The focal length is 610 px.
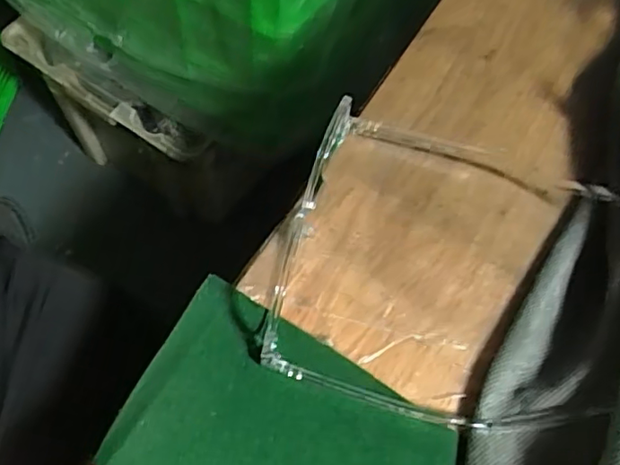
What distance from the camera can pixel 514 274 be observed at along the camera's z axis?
331 millimetres

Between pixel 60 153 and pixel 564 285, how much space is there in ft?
3.31

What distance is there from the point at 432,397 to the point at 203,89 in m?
0.57

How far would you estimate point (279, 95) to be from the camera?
742 mm

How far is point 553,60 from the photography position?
0.40 meters

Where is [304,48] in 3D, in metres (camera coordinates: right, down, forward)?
(-0.006, -0.204, 0.674)

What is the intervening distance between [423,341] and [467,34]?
21.3 centimetres

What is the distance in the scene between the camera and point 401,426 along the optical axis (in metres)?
0.29

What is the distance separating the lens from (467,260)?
33.2 cm

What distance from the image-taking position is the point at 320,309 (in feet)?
1.02

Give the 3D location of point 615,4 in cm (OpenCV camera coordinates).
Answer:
(20.8, -15.5, 42.8)

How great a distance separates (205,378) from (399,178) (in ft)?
0.52

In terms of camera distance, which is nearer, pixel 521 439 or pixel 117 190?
pixel 521 439

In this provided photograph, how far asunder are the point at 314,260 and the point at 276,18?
0.39 m

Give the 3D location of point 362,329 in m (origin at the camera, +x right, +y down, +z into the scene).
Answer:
(0.026, 0.049, 0.308)

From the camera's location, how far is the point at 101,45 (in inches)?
33.28

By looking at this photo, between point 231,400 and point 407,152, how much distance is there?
0.570 feet

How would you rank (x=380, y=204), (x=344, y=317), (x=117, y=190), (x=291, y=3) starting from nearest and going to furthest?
1. (x=344, y=317)
2. (x=380, y=204)
3. (x=291, y=3)
4. (x=117, y=190)

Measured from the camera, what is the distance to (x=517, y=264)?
332mm

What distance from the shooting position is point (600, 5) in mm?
427

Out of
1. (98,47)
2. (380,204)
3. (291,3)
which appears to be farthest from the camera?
(98,47)

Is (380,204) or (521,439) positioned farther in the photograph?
(380,204)

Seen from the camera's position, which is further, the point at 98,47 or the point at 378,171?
the point at 98,47
